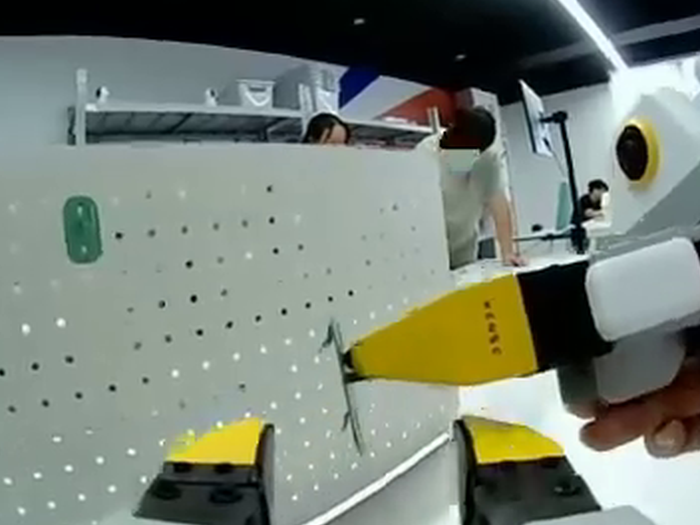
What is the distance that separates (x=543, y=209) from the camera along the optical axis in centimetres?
491.4

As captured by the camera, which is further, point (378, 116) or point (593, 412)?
point (378, 116)

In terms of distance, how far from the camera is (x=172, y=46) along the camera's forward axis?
2.595 m

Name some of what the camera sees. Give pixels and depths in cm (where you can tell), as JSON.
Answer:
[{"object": "thin metal hook", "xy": [347, 388]}, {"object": "white perforated mounting plate", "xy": [16, 339], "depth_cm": 20.4}]

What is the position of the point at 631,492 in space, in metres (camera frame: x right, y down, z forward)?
(0.277, 0.239, 0.305)

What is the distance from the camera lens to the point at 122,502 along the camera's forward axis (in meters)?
0.244

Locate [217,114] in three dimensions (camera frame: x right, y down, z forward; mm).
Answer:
(-822, -899, 2387)

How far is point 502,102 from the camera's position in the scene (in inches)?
204.58

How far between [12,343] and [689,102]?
374 mm

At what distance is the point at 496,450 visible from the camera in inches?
3.16

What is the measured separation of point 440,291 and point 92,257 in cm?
38.4

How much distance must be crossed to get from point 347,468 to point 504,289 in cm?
36.3

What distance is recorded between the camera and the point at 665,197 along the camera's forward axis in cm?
12.1

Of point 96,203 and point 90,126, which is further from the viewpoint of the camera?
point 90,126

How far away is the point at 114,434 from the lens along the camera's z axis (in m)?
0.247

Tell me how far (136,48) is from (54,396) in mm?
2996

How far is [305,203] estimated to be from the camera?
0.364 metres

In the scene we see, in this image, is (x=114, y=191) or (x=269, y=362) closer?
(x=114, y=191)
